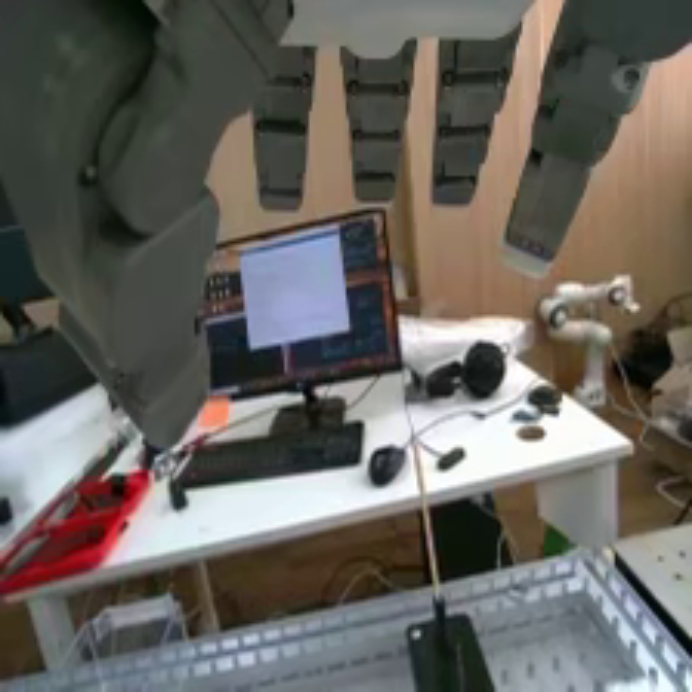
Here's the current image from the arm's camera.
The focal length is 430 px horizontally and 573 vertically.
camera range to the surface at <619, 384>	279 cm.
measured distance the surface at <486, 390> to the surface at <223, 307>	70 cm.
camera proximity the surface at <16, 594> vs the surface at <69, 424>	The surface at <16, 594>.
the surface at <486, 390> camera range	106 cm.
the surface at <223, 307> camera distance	113 cm.
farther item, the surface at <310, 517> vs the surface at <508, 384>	The surface at <508, 384>.
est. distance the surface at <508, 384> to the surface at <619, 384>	217 cm.
